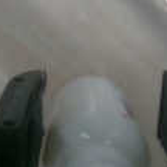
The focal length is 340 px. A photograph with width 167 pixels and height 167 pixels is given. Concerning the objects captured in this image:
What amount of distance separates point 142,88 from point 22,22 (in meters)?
0.056

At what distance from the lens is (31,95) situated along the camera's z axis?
0.294 feet

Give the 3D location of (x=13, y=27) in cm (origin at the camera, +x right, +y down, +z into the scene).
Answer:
(-2.8, -2.3, 13.3)

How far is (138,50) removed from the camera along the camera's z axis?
137mm

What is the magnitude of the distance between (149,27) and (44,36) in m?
0.042

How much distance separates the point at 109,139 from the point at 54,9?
0.072 m

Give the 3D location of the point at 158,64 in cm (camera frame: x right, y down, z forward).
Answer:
(3.1, -0.8, 13.9)

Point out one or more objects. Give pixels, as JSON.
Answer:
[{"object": "white bottle", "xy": [95, 160]}]

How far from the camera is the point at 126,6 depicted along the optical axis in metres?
0.133

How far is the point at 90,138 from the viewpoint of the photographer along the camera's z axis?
0.077 meters

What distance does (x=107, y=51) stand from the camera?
137 millimetres

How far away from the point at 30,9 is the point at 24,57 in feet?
0.064

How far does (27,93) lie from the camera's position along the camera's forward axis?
89 mm

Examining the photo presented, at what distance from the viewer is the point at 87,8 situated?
0.132m

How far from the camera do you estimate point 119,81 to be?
140mm
